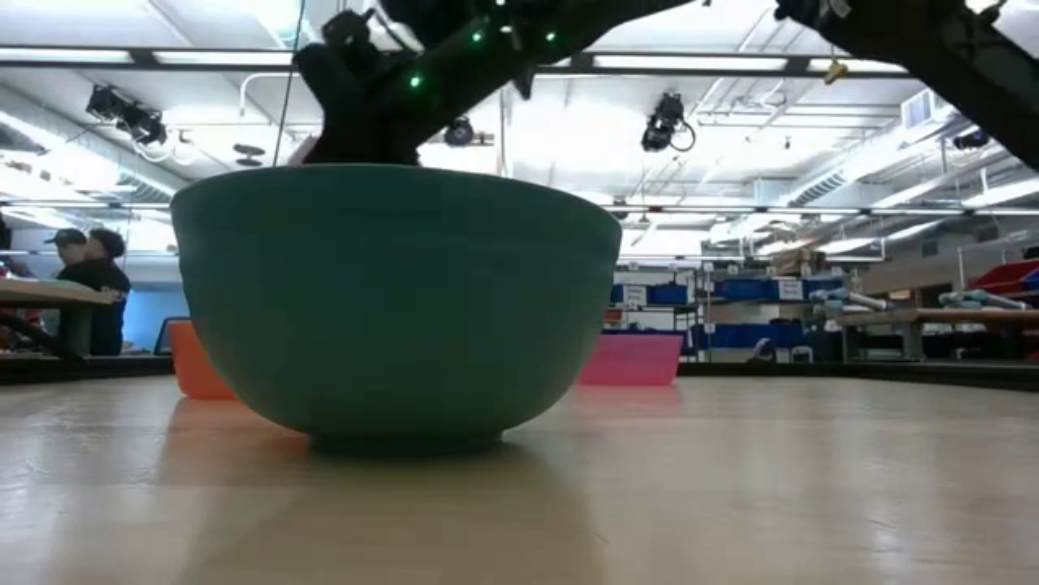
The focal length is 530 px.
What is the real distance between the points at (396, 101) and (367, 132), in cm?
5.0
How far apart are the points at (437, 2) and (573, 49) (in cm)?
11.8
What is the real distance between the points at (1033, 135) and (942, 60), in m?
0.081
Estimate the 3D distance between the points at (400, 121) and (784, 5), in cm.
33.4
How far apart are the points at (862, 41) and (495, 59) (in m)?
0.289
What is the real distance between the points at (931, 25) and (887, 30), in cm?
2.8
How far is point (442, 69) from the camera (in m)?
0.407
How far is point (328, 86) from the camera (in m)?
0.344
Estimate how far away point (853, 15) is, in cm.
40.3
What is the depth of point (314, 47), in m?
0.348
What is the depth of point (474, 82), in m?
0.416
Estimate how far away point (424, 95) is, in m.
0.410
